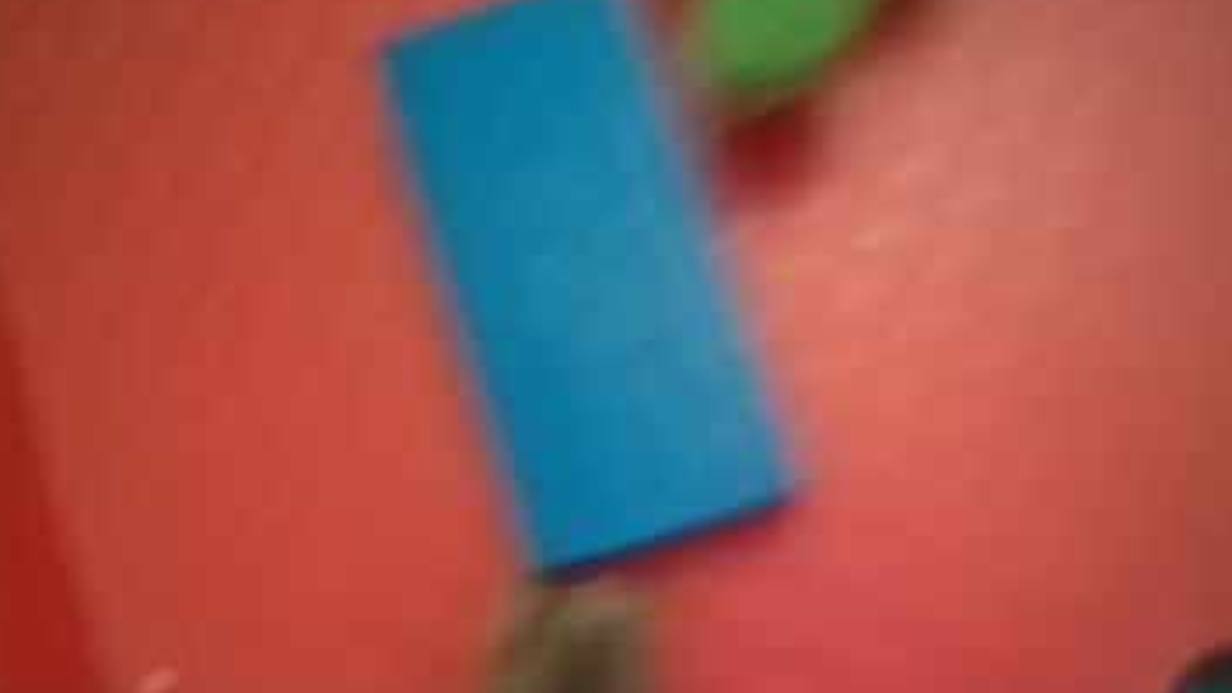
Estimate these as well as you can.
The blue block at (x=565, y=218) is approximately 0.028 metres in width.
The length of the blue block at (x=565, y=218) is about 0.061 metres.
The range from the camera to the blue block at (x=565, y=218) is 0.123 metres.
